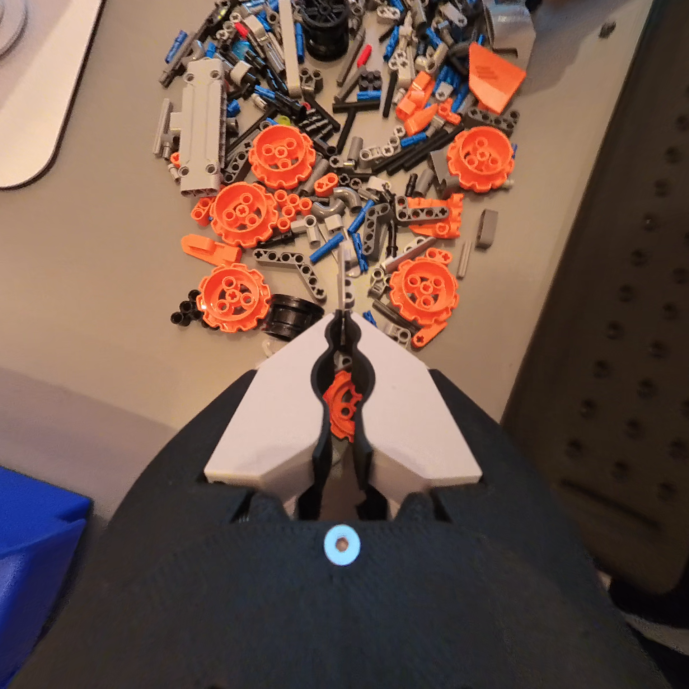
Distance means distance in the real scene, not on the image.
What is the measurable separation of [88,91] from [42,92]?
0.027 m

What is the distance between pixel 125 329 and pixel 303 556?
181 millimetres

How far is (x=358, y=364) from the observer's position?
0.104 metres

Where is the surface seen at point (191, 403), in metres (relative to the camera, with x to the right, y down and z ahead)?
(-0.088, 0.034, 0.167)

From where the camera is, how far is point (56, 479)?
6.35 inches

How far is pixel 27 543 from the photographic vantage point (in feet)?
0.355

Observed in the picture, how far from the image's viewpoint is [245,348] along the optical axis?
0.171m

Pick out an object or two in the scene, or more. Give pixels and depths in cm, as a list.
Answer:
- white board (37, 74): 19.1 cm
- black perforated mat (615, 298): 15.4 cm
- thin light grey holed beam (346, 283): 15.7 cm
- blue bin (29, 540): 11.2 cm

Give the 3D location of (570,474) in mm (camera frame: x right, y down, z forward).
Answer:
(111, 64, 142)

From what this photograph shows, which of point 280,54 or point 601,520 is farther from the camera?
point 280,54

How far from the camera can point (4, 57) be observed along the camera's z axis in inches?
7.58

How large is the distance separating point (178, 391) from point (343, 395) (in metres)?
0.096

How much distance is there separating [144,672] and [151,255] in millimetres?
196

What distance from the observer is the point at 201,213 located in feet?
0.581

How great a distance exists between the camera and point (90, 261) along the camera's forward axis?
7.02 inches

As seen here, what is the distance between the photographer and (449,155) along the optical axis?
17.7 cm

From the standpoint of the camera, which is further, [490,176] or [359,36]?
[359,36]

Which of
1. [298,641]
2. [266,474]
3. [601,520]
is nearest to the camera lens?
[298,641]
